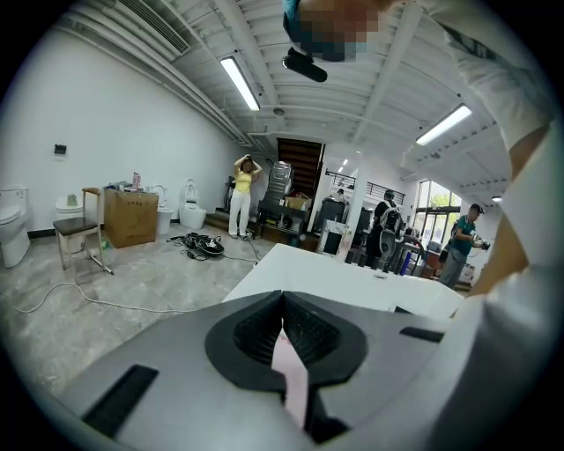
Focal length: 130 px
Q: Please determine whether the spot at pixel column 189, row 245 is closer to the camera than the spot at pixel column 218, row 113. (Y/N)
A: Y
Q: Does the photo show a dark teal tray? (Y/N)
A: N
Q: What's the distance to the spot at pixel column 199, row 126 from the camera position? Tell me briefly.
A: Depth: 2.32 metres.
